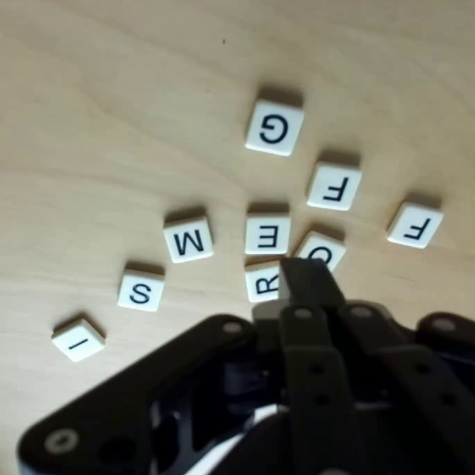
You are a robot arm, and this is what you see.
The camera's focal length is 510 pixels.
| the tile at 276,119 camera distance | 19 cm |
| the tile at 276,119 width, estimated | 2 cm |
